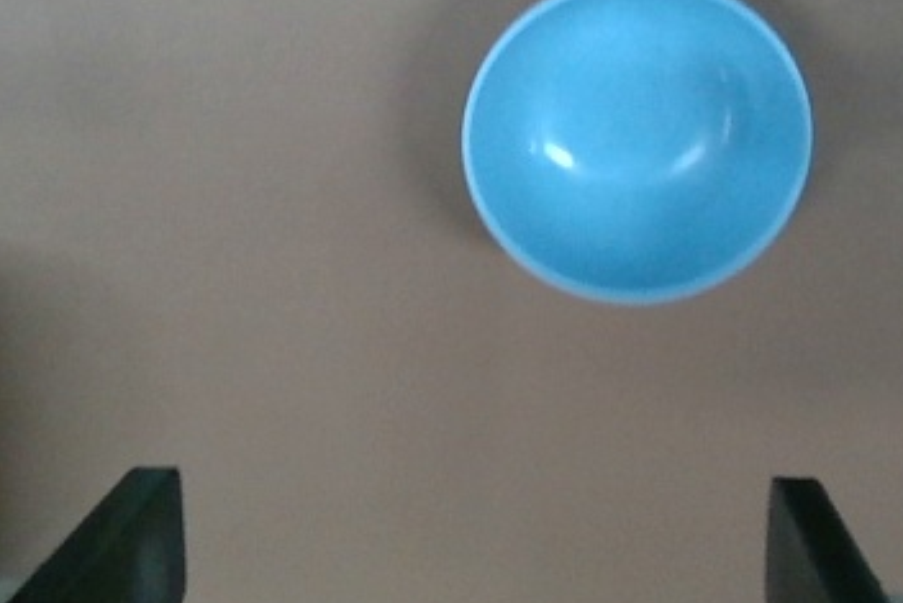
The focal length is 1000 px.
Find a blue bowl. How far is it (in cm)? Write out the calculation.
Location: (637, 119)
Opposite edges: (463, 137), (811, 137)
Span in the image = 811 - 463 = 348 px
Physical span: about 13.8 cm
Depth = focal length * physical span / span in the image = 1000 * 13.8 / 348 = 39.7 cm
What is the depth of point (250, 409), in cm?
49.2
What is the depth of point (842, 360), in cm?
48.4
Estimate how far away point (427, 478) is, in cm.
50.6
